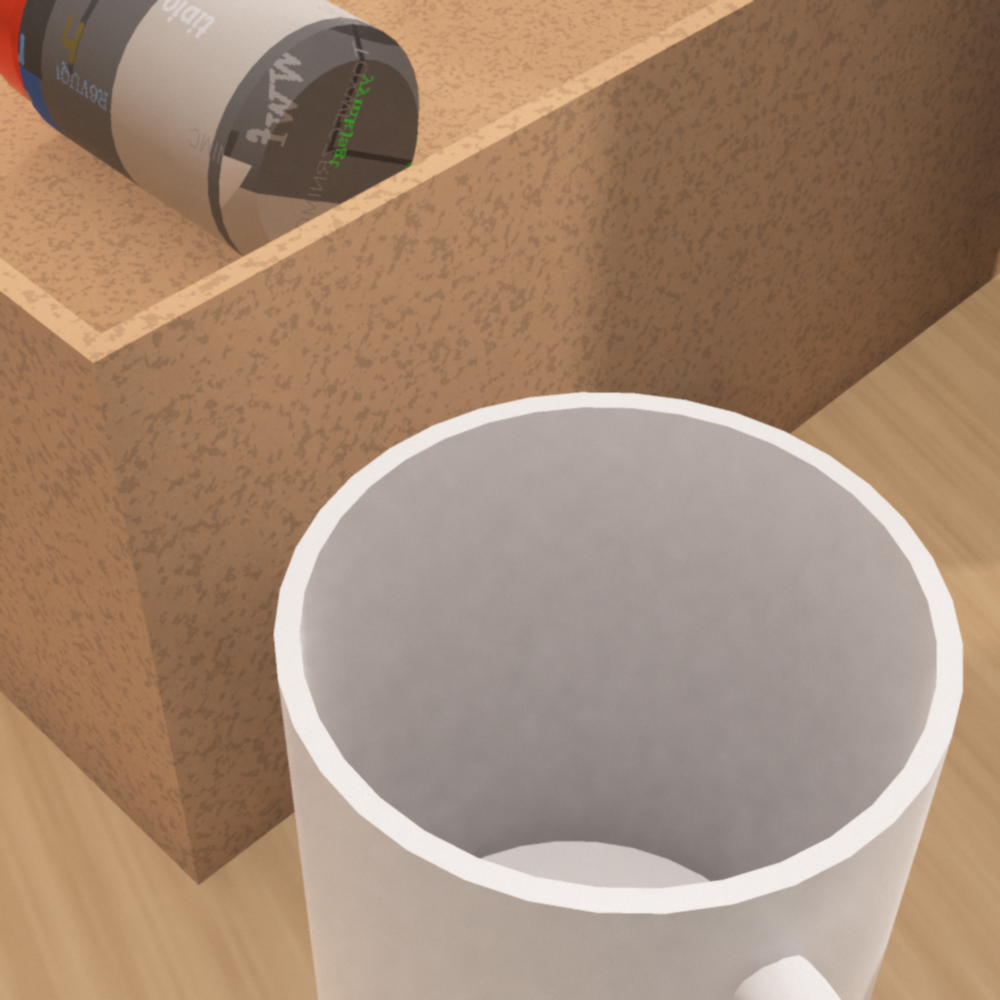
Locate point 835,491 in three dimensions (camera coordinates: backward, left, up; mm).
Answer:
(-228, -44, 1)

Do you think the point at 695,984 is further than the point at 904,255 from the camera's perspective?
No

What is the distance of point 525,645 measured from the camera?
0.270 m

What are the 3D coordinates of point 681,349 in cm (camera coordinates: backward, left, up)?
(-33.5, -3.5, 2.9)

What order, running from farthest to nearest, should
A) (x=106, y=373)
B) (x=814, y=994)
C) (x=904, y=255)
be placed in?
(x=904, y=255) > (x=106, y=373) > (x=814, y=994)

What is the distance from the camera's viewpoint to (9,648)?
1.041 ft

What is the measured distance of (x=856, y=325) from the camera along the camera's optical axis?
0.388m

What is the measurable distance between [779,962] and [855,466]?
0.206m

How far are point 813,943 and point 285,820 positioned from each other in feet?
0.466

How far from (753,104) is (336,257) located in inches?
3.87

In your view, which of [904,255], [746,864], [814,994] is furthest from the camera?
[904,255]

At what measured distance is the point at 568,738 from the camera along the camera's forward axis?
288mm

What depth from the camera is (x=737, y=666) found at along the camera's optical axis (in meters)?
0.264

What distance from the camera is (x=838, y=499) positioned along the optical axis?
228mm

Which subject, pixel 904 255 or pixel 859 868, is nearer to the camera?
pixel 859 868

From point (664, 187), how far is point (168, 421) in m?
0.106

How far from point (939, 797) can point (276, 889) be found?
0.122 metres

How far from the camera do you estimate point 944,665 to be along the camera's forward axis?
205 mm

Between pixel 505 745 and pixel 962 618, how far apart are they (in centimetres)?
11.6

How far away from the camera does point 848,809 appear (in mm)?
253

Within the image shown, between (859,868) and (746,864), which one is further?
(746,864)

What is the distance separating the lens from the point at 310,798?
203 mm

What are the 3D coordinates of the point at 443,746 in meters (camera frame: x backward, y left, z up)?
(-0.278, 0.009, -0.039)
